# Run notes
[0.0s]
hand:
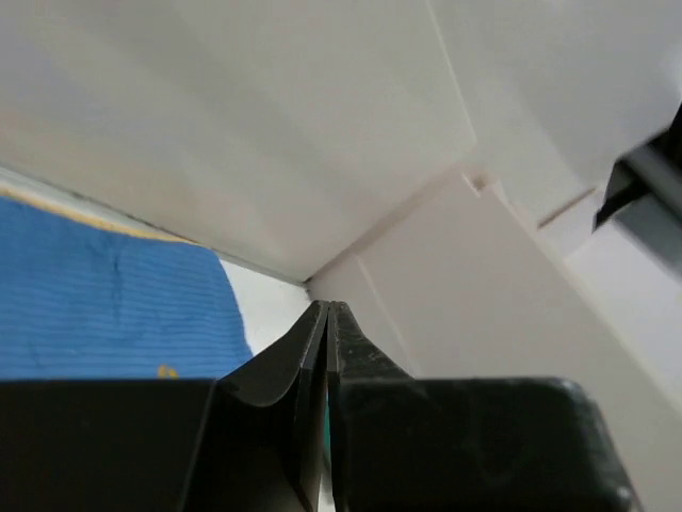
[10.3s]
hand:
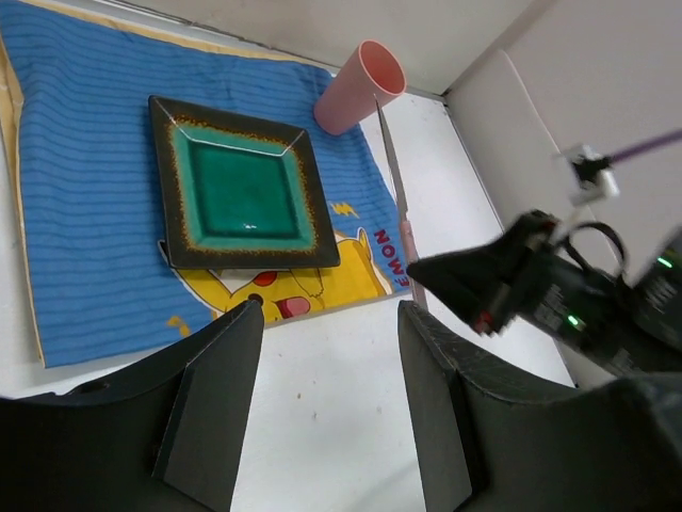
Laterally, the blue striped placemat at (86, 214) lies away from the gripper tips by 23.0 cm left.
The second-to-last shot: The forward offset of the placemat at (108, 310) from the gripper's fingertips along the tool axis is 18.6 cm.
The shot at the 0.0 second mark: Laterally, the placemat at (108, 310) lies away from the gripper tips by 27.4 cm left.
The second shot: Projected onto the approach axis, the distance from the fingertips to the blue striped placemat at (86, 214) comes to 19.3 cm.
